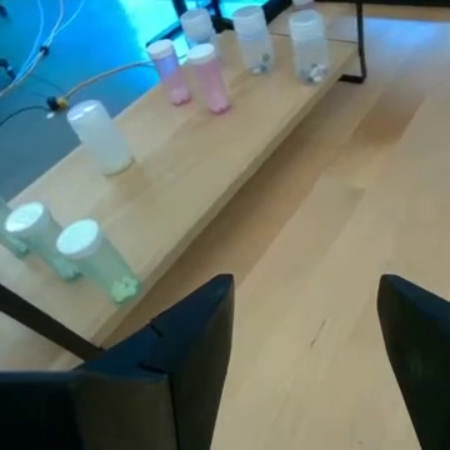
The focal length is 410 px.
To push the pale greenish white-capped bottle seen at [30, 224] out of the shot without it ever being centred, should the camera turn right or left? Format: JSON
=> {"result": "right"}
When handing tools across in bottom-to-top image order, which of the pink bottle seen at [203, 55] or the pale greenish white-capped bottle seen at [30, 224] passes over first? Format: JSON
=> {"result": "the pale greenish white-capped bottle"}
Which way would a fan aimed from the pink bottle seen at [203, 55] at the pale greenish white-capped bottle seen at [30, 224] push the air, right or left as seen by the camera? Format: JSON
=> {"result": "left"}
